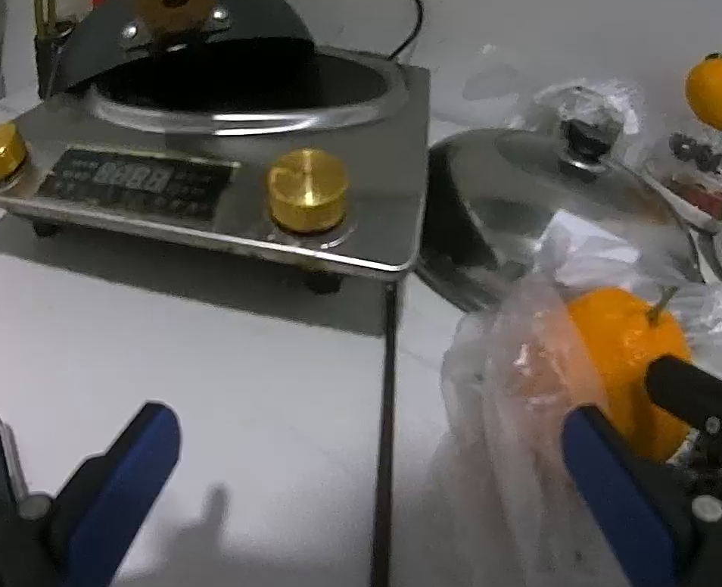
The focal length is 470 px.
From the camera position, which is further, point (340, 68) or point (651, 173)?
point (651, 173)

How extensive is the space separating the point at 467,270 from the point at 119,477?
255mm

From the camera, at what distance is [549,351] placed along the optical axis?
16.8 cm

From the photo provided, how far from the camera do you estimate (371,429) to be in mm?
219

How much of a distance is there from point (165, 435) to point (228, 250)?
5.22 inches

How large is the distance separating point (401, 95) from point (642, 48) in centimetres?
41.0

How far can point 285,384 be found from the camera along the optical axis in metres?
0.234

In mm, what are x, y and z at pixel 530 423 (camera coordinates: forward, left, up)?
(157, -61, -48)

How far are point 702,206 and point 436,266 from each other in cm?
39.8

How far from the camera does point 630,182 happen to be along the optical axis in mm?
350

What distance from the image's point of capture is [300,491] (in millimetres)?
188

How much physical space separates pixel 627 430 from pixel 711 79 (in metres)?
0.473

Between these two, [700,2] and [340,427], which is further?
[700,2]

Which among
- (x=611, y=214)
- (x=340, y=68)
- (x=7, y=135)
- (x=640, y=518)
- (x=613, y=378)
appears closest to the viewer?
(x=640, y=518)

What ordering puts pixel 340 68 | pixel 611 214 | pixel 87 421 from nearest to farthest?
1. pixel 87 421
2. pixel 611 214
3. pixel 340 68

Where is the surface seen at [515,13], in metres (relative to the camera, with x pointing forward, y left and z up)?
(0.501, -0.201, 0.364)

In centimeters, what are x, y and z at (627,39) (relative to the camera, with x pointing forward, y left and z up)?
(48.3, -36.1, 34.3)

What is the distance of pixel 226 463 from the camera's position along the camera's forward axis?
194mm

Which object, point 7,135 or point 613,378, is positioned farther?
point 7,135

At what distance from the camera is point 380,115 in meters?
0.324

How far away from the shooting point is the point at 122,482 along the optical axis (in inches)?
3.15

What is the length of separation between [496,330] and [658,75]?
0.575m

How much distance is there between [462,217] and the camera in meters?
0.316
